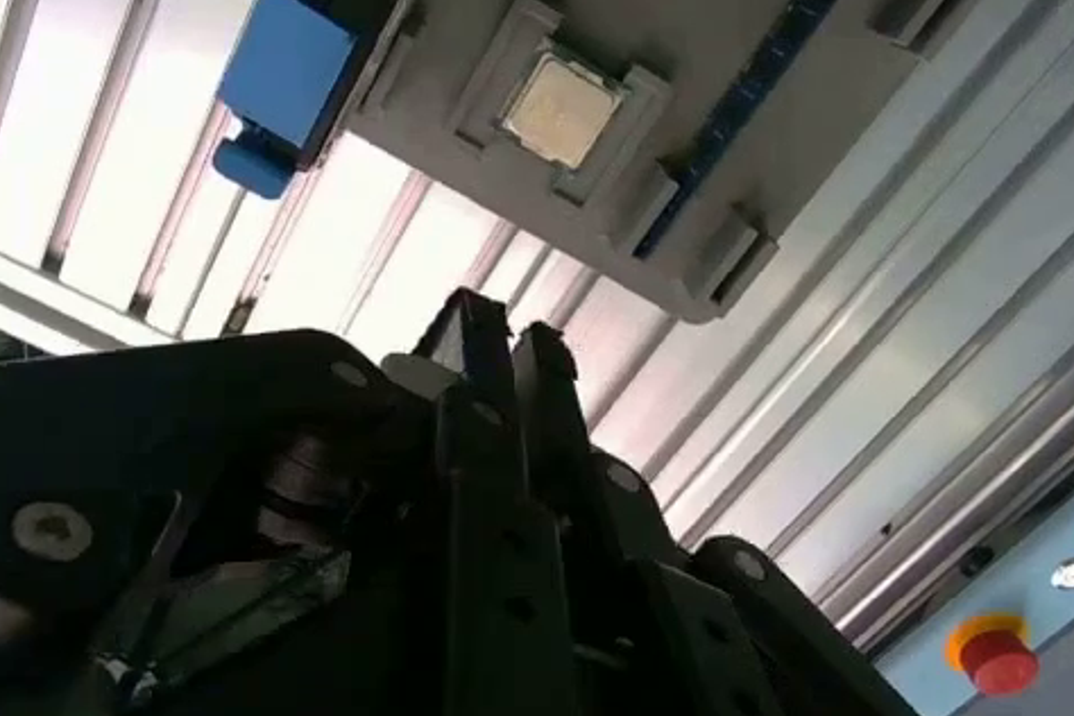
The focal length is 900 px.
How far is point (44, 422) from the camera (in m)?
0.083
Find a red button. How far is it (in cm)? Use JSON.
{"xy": [1002, 667], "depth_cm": 40.3}
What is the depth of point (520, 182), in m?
0.344
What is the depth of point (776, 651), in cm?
11.0
